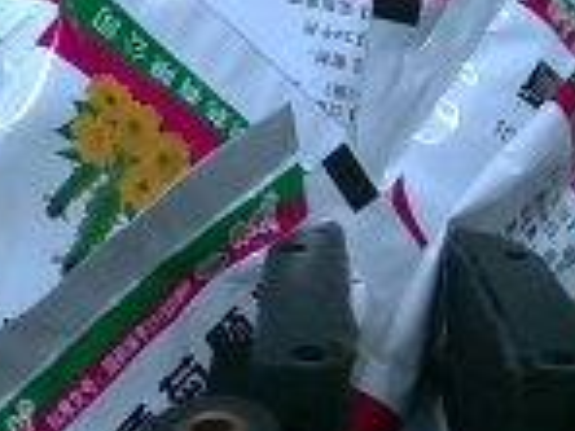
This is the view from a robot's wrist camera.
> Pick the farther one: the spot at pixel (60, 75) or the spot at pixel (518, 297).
the spot at pixel (60, 75)
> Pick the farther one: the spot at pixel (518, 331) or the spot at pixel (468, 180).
the spot at pixel (468, 180)
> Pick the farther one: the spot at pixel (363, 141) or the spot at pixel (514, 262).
the spot at pixel (363, 141)
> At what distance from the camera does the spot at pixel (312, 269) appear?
3.9 inches
